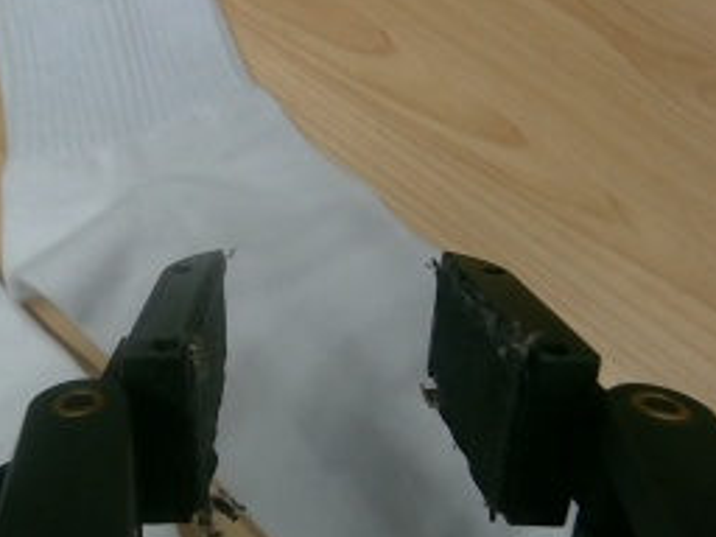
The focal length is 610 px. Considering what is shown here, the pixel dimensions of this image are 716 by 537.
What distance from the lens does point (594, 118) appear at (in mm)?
201

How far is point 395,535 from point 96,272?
0.102 metres

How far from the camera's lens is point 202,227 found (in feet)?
0.544

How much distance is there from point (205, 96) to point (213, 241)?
47 mm

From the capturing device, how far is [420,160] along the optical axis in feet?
0.607

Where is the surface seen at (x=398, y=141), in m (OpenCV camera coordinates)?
(0.011, -0.038, 0.186)

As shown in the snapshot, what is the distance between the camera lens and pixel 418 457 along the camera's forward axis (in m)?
0.156

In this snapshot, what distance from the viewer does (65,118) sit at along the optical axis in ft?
0.556

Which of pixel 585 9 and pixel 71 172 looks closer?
pixel 71 172

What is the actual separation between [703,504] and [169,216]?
0.140m

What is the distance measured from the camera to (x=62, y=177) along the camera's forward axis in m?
0.163

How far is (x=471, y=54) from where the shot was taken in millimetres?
201

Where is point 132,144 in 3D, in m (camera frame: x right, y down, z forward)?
(-0.066, -0.036, 0.171)

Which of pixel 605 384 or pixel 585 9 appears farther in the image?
pixel 585 9

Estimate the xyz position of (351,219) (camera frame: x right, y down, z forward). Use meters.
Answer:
(-0.003, -0.014, 0.175)

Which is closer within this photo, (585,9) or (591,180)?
(591,180)

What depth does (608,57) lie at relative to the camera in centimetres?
21.0

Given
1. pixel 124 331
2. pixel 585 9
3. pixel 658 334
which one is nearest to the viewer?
pixel 124 331

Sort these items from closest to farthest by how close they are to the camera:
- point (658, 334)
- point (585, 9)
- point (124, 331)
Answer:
1. point (124, 331)
2. point (658, 334)
3. point (585, 9)

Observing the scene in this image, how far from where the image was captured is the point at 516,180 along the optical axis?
0.188 meters

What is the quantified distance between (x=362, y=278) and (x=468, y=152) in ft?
0.173

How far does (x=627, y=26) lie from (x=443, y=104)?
0.238 feet

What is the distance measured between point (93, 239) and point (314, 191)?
0.208ft
